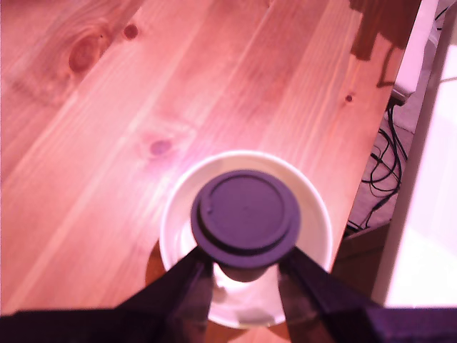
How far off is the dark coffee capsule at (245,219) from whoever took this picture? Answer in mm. 102 millimeters.
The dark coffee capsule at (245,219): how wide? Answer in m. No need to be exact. 0.04 meters.
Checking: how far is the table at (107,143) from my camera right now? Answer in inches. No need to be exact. 9 inches.
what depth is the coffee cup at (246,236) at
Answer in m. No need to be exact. 0.10 meters.
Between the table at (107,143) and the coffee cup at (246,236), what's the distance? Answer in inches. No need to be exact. 7 inches.
